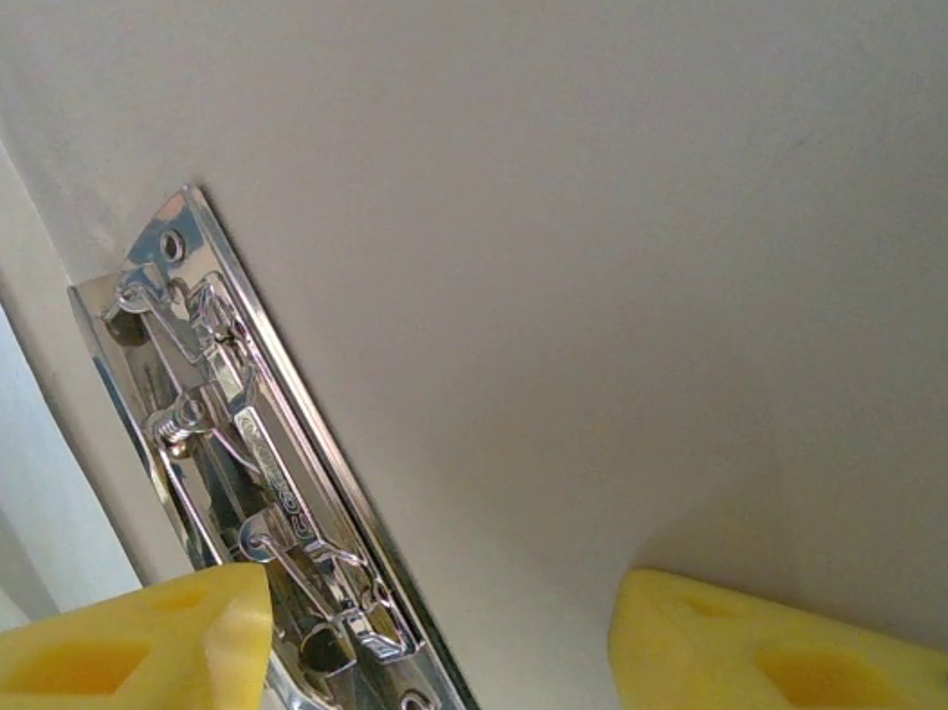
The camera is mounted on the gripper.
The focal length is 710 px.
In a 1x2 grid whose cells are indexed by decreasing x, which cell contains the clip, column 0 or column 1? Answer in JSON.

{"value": "column 1"}

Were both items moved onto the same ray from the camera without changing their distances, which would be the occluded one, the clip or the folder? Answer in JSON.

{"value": "the clip"}

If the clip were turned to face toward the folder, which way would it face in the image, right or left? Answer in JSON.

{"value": "right"}

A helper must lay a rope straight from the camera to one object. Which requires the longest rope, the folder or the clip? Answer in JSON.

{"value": "the clip"}

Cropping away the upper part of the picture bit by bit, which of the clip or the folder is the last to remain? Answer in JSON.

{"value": "the clip"}

